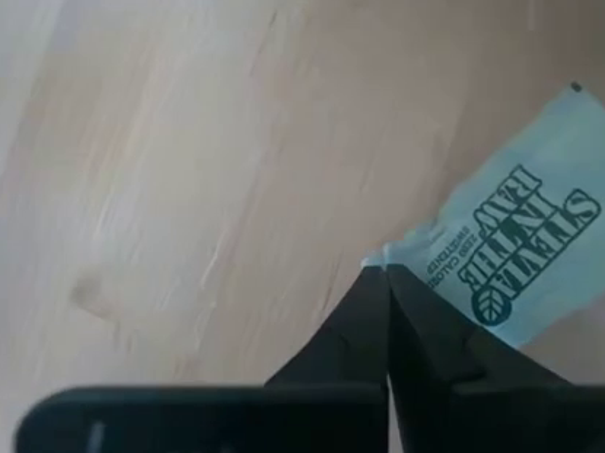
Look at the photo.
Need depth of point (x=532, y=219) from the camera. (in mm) 104 millimetres
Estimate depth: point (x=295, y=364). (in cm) 6.5 centimetres
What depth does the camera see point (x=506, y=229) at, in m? 0.105 metres
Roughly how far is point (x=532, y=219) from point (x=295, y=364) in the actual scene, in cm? 6.8 centimetres
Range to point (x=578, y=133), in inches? 3.9 inches
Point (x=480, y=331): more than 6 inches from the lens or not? no
